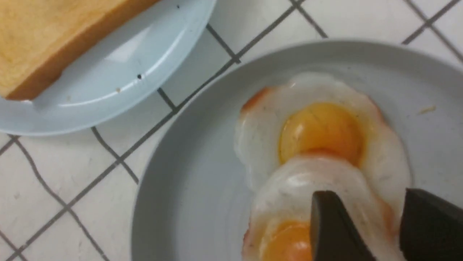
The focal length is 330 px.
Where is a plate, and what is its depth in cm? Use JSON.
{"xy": [121, 71], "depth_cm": 17.3}
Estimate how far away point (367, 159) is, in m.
0.15
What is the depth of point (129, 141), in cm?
17.5
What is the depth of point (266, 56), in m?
0.15
